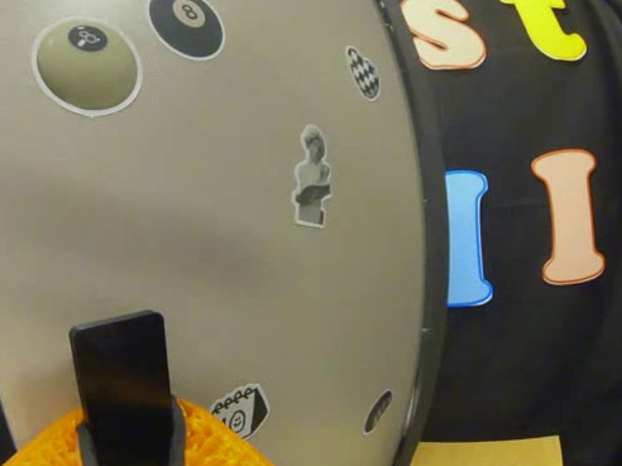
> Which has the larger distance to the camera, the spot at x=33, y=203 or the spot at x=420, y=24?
The spot at x=420, y=24
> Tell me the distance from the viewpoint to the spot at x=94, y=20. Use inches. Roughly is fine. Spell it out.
Five inches
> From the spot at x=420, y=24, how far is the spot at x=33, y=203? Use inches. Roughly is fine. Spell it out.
Thirty-nine inches
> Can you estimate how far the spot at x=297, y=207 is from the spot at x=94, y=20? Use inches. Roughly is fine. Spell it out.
Six inches
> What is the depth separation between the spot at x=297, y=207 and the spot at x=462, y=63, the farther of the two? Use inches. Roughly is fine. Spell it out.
Twenty-four inches
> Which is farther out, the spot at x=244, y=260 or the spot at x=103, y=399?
The spot at x=244, y=260
